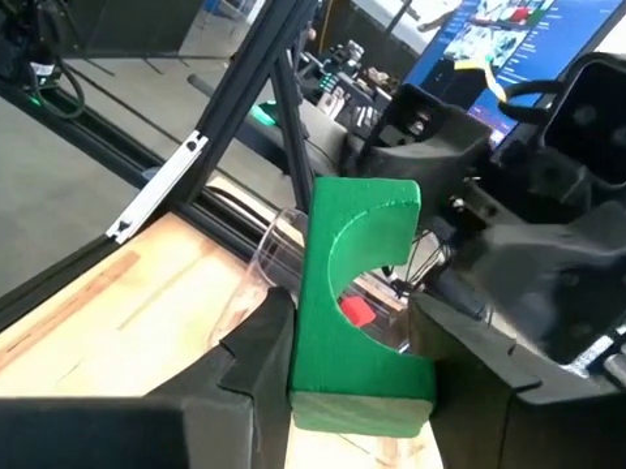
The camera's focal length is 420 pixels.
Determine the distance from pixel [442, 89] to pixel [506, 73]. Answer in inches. about 10.2 in
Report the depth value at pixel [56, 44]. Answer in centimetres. about 49.0 cm
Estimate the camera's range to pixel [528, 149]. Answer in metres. about 0.197 m
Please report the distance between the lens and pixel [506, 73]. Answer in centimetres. about 79.9 cm
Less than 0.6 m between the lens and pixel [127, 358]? yes
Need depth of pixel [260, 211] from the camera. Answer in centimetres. about 63.3 cm
